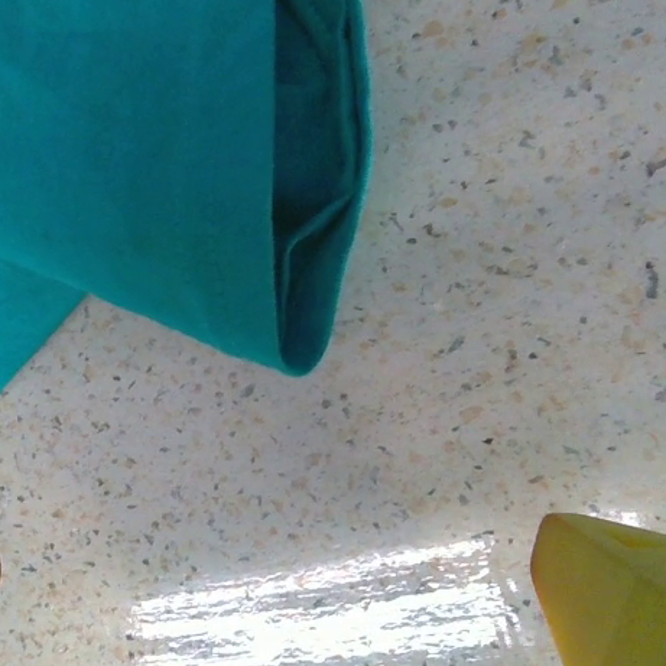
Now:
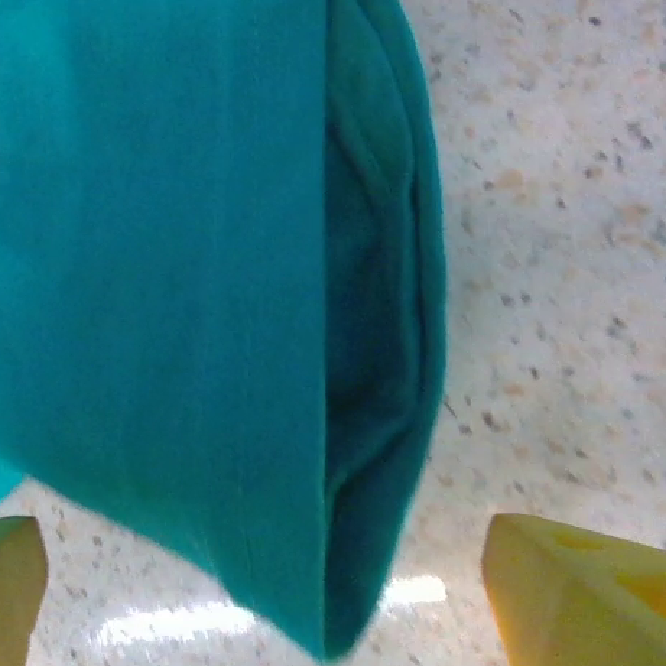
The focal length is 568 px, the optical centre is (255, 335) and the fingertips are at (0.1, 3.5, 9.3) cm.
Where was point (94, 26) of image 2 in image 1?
out of view
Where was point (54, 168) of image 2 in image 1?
[72, 36]
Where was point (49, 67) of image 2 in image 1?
out of view
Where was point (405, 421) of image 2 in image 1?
[344, 199]
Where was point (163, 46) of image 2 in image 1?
out of view
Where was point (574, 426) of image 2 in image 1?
[499, 227]
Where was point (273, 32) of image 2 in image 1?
out of view
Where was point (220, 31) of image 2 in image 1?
out of view
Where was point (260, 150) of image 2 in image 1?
[224, 3]
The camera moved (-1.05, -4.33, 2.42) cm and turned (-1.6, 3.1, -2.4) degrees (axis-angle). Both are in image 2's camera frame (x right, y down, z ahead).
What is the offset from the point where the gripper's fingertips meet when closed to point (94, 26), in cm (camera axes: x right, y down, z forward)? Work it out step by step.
Match in image 1: out of view, so can't triangulate
Estimated depth ≈ 9.7 cm
Right of the camera = (x - centre x) × depth / focal length = (94 - 255) × 9.7 / 568 = -2.7 cm
Down from the camera = (y - centre y) × depth / focal length = (26 - 335) × 9.7 / 568 = -5.3 cm
Offset = (right, down, depth) - fingertips = (-2.7, -5.3, 9.7) - (0.1, 3.5, 9.3) = (-2.8, -8.8, 0.4) cm
Between the fingers? no
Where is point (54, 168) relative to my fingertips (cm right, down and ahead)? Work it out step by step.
Match in image 1: (72, 36)
Lens distortion: small
With the camera's turn undone = (72, 36) rotated by (1.6, -3.1, 2.4) degrees = (48, 1)
Disparity in y = 1 - 168 = -167 px
Pixels from centre = 1 - 335 = -334 px
Depth = (focal length × move down - pixels from centre × move ahead) / disparity = (568 × (-4.33) - (-334) × 2.42) / (-167) = (-2459.44 - (-808.28)) / (-167) = -1651.16 / (-167) = 9.9 cm
Right of the camera = (x - centre x) × depth / focal length = (54 - 255) × 9.9 / 568 = -3.5 cm
Down from the camera = (y - centre y) × depth / focal length = (168 - 335) × 9.9 / 568 = -2.9 cm
Offset = (right, down, depth) - fingertips = (-3.5, -2.9, 9.9) - (0.1, 3.5, 9.3) = (-3.6, -6.4, 0.6) cm
Between the fingers? no
